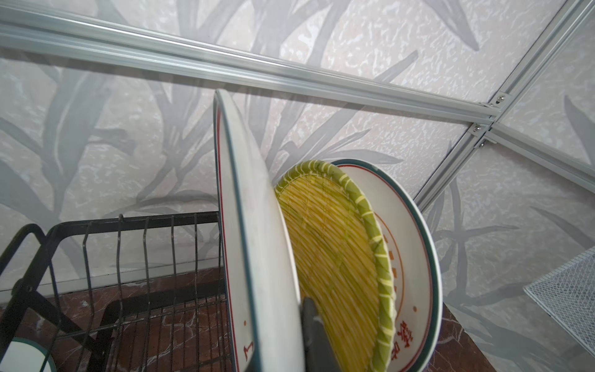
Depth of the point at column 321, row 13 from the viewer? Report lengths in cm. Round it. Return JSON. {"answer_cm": 27}
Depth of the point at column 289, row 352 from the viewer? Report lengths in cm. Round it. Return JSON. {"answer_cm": 6}
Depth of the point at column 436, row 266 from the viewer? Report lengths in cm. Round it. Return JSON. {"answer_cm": 12}
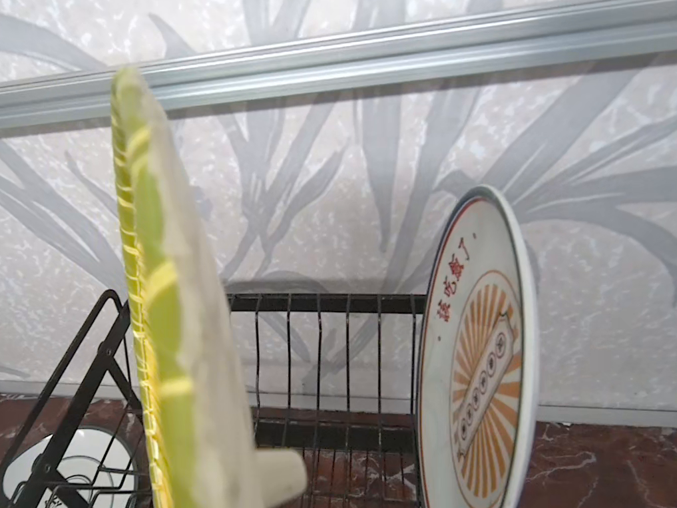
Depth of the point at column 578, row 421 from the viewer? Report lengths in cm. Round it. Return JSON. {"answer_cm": 56}
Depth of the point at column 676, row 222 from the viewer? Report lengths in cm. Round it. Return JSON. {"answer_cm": 46}
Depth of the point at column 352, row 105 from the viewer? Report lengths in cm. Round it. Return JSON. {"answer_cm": 40}
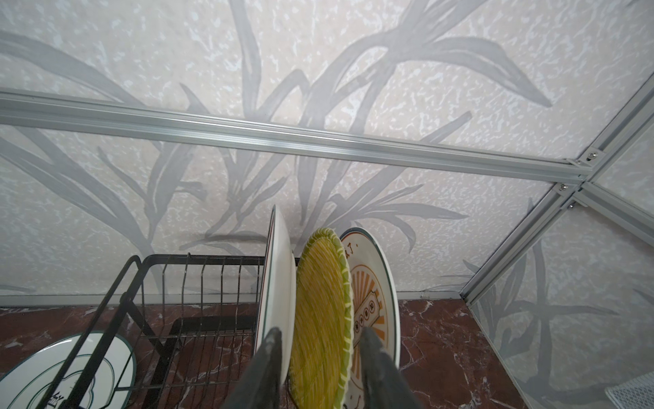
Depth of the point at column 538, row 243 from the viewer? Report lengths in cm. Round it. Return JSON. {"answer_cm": 52}
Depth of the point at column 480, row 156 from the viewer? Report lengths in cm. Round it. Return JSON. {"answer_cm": 37}
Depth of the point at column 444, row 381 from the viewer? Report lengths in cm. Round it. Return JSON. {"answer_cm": 48}
